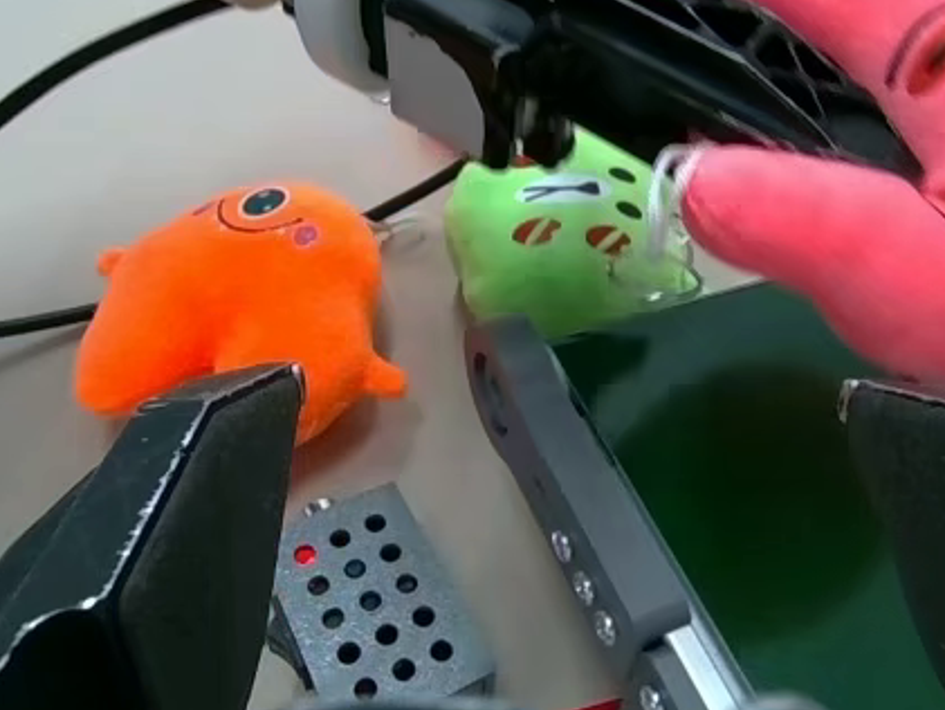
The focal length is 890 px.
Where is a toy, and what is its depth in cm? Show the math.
Pixel: (268, 275)
Endpoints: (110, 283), (371, 324)
Apparent span = sqrt((371 - 110)^2 + (324 - 283)^2) = 264 px
Real span: about 8.2 cm
Depth = focal length * real span / apparent span = 890 * 8.2 / 264 = 27.6 cm
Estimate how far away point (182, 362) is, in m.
0.260
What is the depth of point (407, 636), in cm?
20.6
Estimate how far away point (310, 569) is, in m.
0.215
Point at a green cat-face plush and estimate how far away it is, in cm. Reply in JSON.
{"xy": [548, 246], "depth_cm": 27.2}
